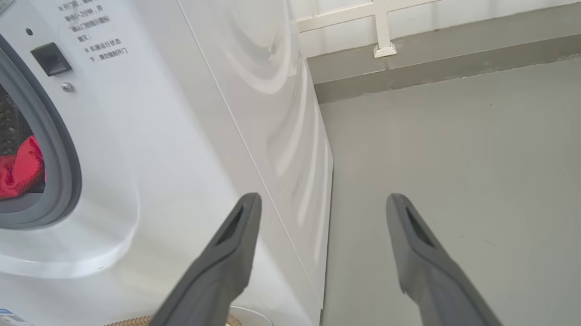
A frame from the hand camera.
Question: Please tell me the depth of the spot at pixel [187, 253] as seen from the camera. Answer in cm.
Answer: 36.3 centimeters

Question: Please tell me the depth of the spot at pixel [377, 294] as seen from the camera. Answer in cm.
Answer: 50.7 centimeters

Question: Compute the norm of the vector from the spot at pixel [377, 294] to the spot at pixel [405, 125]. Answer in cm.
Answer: 47.0 centimeters

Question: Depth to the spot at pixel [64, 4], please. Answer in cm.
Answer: 19.8 centimeters

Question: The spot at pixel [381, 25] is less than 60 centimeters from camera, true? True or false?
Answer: false

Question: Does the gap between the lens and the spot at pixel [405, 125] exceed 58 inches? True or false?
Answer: false

